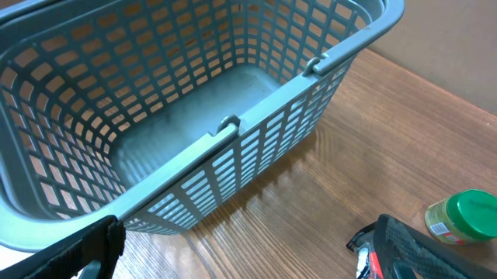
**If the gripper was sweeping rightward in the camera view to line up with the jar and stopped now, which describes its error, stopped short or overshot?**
stopped short

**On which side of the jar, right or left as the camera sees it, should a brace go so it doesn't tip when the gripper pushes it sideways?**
right

